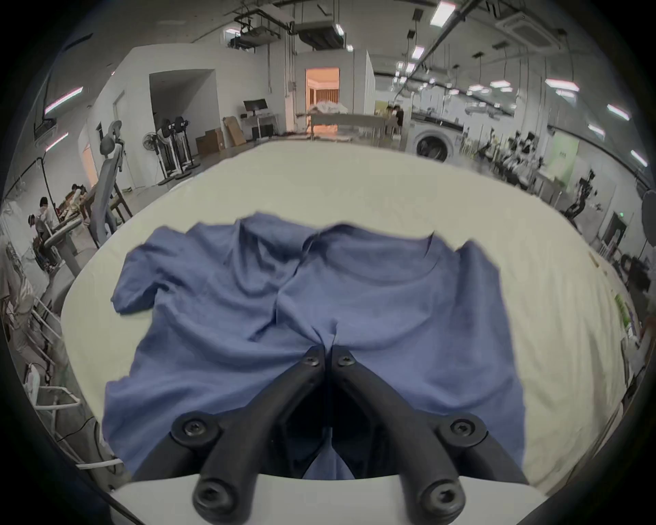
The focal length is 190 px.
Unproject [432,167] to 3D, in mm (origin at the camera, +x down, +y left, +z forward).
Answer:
(-416, -451, 697)

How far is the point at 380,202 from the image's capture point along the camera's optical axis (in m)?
0.390

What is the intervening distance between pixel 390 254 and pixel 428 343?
101mm

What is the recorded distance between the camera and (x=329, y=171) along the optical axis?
0.534 metres

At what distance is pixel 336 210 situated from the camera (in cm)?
35.6

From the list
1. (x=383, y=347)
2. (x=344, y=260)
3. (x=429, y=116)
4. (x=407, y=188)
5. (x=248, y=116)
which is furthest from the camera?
(x=248, y=116)

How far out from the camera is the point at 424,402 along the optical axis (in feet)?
0.389

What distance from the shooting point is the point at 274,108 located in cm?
482.7

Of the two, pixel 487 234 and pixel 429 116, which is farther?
pixel 429 116

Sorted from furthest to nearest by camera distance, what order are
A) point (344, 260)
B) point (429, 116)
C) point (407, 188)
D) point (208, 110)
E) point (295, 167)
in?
point (208, 110), point (429, 116), point (295, 167), point (407, 188), point (344, 260)

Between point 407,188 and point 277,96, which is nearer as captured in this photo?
point 407,188

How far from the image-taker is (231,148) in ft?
13.705

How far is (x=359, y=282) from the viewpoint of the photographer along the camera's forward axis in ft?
0.622

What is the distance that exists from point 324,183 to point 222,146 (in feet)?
17.884

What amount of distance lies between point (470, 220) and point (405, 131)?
175.3cm

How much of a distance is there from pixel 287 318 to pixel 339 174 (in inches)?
18.37

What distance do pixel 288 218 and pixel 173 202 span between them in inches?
14.79

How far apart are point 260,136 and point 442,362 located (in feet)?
20.882

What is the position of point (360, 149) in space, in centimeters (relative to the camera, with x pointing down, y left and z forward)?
(-53.6, -15.1, 80.9)

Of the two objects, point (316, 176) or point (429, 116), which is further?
point (429, 116)

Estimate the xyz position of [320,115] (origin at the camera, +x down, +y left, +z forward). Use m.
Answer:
(-1.487, 0.081, 1.581)

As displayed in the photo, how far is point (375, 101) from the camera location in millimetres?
5434

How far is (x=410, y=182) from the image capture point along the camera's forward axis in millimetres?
504
